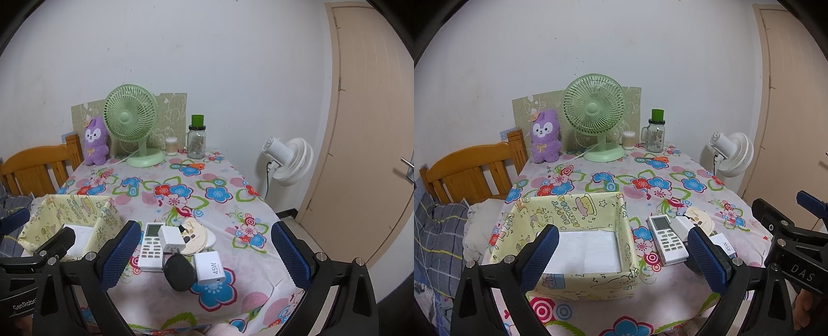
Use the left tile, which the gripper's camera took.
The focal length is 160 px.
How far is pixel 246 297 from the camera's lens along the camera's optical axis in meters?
0.20

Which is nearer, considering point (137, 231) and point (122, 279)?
point (137, 231)

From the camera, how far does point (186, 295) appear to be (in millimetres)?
205

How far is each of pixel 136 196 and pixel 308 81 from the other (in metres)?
1.16

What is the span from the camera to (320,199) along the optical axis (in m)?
1.05

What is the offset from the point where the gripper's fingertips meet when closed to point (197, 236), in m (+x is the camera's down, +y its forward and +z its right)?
(0.077, 0.163, -0.017)

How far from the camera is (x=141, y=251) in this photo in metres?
0.25

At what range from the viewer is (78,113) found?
0.55 m

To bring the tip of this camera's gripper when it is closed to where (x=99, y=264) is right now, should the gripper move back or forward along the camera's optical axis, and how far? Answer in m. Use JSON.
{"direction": "back", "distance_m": 0.071}

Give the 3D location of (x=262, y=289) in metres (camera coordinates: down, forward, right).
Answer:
(0.196, 0.213, 0.098)

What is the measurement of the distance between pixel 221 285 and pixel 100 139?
2.272ft

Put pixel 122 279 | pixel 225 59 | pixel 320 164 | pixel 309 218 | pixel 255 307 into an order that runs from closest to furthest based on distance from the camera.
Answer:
pixel 255 307
pixel 122 279
pixel 225 59
pixel 320 164
pixel 309 218

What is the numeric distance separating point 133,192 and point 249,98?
0.71 m

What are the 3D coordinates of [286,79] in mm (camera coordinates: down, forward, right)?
(-573, 725, 479)

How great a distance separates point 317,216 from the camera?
1.09m

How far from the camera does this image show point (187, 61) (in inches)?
23.00

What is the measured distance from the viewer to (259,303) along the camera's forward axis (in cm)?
19.1

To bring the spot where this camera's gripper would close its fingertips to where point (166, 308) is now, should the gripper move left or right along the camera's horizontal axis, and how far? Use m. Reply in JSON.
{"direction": "left", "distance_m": 0.062}

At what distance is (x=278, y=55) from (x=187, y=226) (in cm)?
96.4

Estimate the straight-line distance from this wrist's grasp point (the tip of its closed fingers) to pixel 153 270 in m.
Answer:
0.18

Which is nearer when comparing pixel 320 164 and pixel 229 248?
pixel 229 248

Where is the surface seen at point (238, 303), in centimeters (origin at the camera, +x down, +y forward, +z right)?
(20.5, 19.4, 5.2)

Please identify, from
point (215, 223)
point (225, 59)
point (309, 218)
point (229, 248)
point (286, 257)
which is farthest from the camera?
point (309, 218)

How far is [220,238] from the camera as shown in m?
0.32

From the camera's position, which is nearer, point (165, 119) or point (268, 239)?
point (268, 239)

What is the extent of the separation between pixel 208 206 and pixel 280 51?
0.92 m

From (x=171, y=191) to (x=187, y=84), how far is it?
503mm
